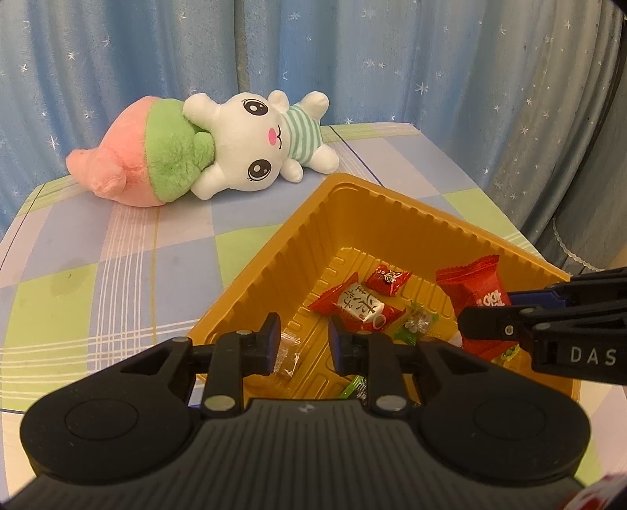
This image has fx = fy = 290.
Let me know the depth of the spot at pixel (225, 339).
about 9.4 centimeters

Compare the depth of the spot at pixel (539, 312) and the spot at pixel (453, 284). Which is farther?
the spot at pixel (453, 284)

The spot at pixel (270, 97) or the spot at pixel (200, 364): which one is nearer the camera?
the spot at pixel (200, 364)

the camera and the spot at pixel (232, 305) less than 30 centimeters apart?
yes

Report the point-to-point distance between the spot at pixel (232, 305) and the spot at pixel (200, 364).
about 8.9 centimeters

For this image, determine the depth of the spot at pixel (498, 67).
about 49.1 centimeters

